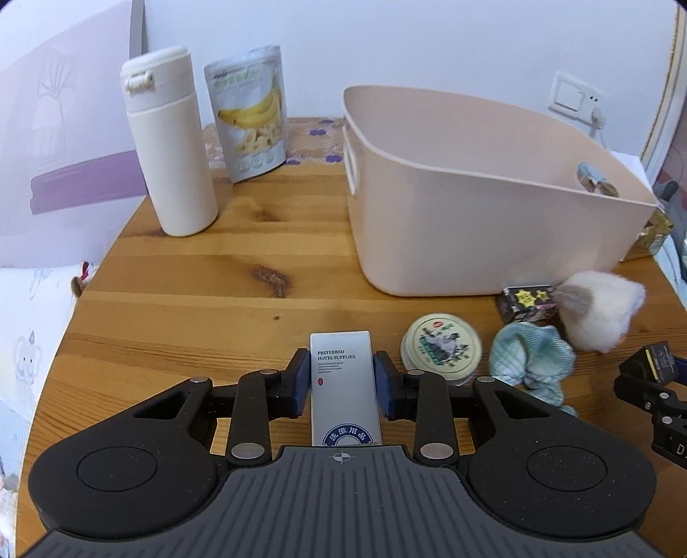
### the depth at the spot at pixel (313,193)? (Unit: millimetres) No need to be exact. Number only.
345

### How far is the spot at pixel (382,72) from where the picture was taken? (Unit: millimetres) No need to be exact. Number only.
470

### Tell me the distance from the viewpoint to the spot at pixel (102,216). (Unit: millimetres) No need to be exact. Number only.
503

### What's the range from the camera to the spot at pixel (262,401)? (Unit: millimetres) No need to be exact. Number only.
83

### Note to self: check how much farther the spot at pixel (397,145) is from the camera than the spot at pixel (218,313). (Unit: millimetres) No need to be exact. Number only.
100

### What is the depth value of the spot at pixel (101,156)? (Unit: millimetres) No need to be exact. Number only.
432

